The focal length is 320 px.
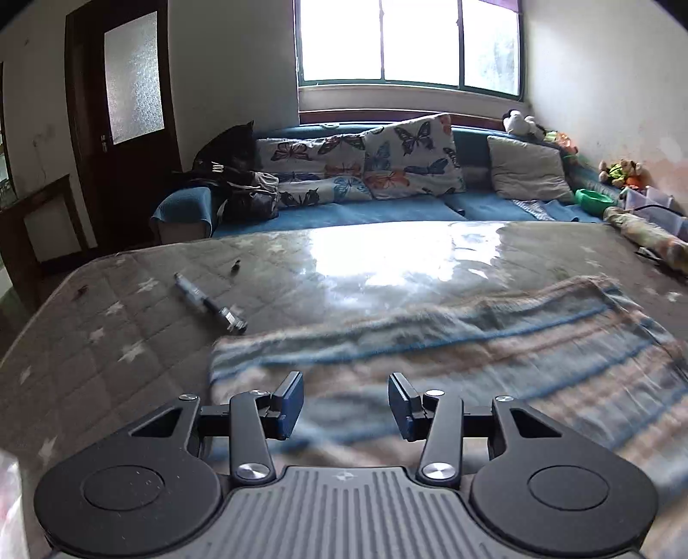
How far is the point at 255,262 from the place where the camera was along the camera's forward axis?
1.185 feet

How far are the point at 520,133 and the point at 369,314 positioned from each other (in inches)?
88.81

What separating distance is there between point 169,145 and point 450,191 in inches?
70.09

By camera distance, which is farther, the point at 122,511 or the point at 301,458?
the point at 301,458

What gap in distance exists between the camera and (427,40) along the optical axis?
198.8cm

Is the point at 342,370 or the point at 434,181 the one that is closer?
the point at 342,370

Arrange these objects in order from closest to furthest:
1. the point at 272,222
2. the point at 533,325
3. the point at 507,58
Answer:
the point at 533,325 → the point at 272,222 → the point at 507,58

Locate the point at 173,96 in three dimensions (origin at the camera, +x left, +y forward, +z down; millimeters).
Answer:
(1076, 1459, -1271)

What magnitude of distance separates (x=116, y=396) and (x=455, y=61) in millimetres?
3125

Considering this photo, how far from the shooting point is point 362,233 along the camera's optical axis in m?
0.415

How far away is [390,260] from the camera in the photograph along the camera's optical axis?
0.353 metres

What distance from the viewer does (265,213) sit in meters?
1.315

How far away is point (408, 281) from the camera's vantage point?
31.8 centimetres

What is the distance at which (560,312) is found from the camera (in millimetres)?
264

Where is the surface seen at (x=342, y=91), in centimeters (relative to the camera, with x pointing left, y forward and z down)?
(3.0, 211.0, -164.3)

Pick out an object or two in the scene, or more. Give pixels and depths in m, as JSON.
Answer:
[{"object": "shirt", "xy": [473, 357], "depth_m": 0.226}]

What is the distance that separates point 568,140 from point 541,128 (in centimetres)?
29.4

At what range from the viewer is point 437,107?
222.0 centimetres
